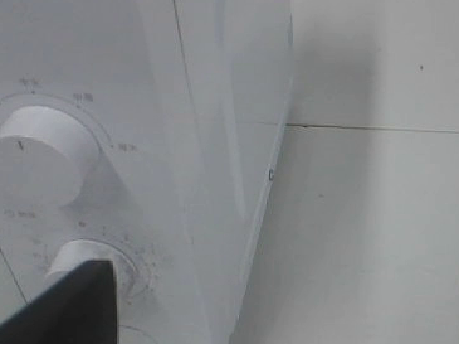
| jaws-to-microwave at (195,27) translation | 38 millimeters left / 22 millimeters up / 163 millimeters forward |
